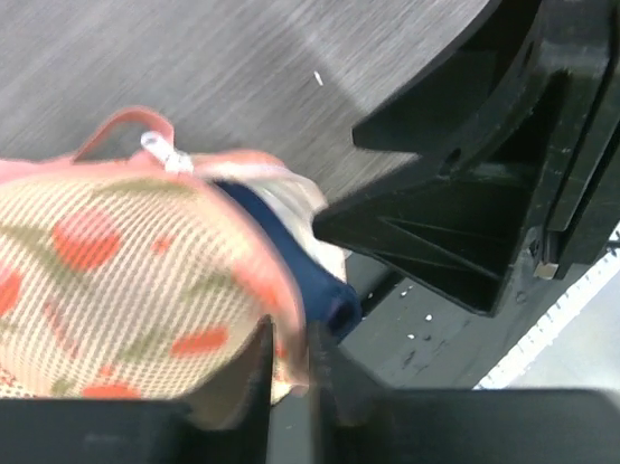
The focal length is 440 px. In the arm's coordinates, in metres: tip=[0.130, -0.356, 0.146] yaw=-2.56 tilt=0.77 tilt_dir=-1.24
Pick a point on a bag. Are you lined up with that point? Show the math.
Bag: pixel (114, 278)
Going straight down, the gripper lands at: (245, 270)
Error right in the image ≈ -0.059 m
Error up in the image ≈ 0.015 m
Image right, in the arm's axes = (cos(yaw), sin(yaw)) = (cos(-2.56), sin(-2.56)) = (-0.836, -0.549)
Image up, in the arm's axes = (-sin(yaw), cos(yaw)) = (0.549, -0.836)
Move = error right × image right + error up × image up = -0.059 × (-0.836, -0.549) + 0.015 × (0.549, -0.836) = (0.058, 0.020) m
New position = tip + move = (0.130, -0.356) + (0.058, 0.020) = (0.188, -0.336) m
Distance to move = √(0.058² + 0.020²) = 0.061 m
Lined up (within 0.02 m)? 0.061 ≥ 0.02, so no
